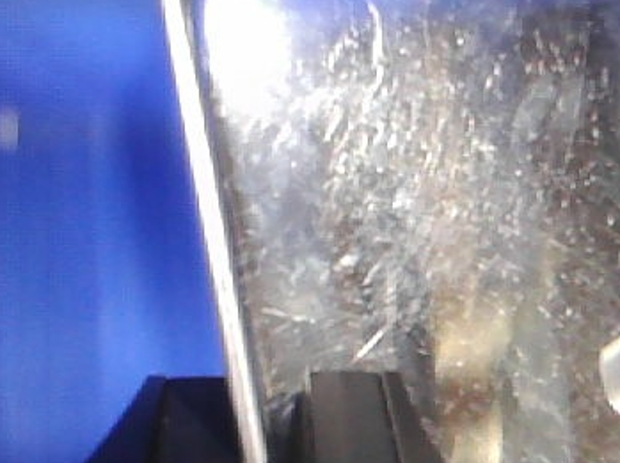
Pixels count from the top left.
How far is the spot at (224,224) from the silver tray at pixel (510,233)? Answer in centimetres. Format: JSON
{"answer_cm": 6.4}

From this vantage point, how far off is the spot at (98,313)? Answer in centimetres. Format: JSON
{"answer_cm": 74.0}

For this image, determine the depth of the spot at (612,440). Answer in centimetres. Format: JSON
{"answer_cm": 16.5}

